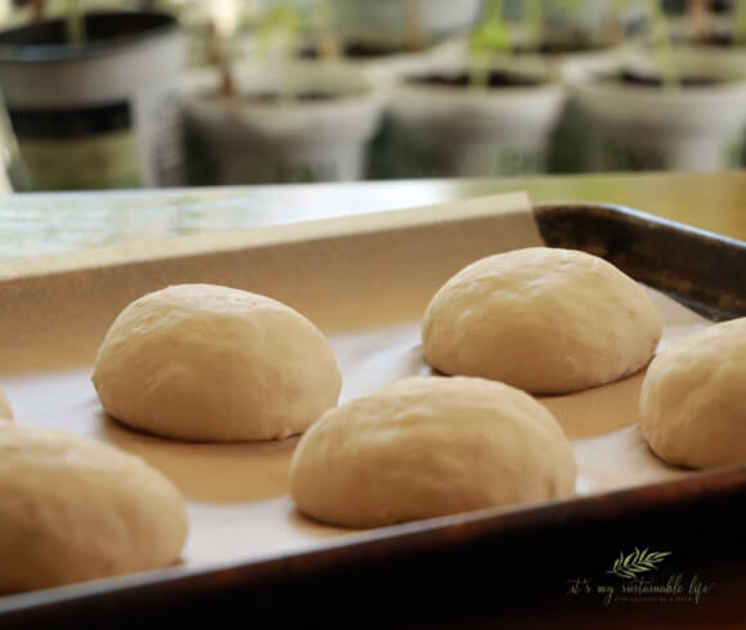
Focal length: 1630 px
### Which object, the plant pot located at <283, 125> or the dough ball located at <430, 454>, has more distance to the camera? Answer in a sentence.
Out of the plant pot located at <283, 125> and the dough ball located at <430, 454>, the one further from the camera is the plant pot.

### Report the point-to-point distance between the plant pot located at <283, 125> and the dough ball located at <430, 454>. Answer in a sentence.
Measured point to point, the plant pot located at <283, 125> and the dough ball located at <430, 454> are 50.0 cm apart.

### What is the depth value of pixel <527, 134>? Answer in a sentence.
Pixel <527, 134> is at a depth of 98.0 cm.

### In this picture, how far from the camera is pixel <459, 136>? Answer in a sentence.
In this image, the depth of pixel <459, 136> is roughly 97.5 cm.

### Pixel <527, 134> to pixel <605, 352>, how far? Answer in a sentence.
Pixel <527, 134> and pixel <605, 352> are 43.7 cm apart.

